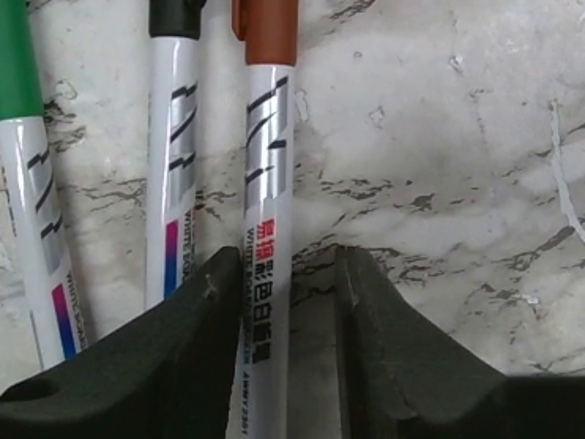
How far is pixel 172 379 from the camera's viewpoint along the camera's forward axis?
0.080m

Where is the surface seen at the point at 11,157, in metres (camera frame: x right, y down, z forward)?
(-0.058, -0.013, 0.143)

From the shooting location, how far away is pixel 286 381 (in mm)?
152

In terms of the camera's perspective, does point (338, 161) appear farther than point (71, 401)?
Yes

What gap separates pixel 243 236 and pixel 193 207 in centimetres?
1.2

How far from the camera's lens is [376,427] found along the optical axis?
73 millimetres

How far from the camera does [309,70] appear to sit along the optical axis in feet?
0.491

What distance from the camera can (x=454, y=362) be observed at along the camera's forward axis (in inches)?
3.32

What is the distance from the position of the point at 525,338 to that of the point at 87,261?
10.0 cm

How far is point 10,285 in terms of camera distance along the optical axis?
0.156 m

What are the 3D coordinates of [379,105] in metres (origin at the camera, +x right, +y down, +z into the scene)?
(0.019, -0.025, 0.150)

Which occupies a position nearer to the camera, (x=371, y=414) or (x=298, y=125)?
(x=371, y=414)

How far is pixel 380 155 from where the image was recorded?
15.1 centimetres

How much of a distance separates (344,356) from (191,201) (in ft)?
0.152

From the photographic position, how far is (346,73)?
0.490 feet

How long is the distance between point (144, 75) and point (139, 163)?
0.019m

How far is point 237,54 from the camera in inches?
5.88

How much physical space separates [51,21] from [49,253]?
0.166 ft

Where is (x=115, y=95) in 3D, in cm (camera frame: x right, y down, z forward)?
(-3.9, -2.7, 15.1)

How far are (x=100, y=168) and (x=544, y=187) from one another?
99 mm

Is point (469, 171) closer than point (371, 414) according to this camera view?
No
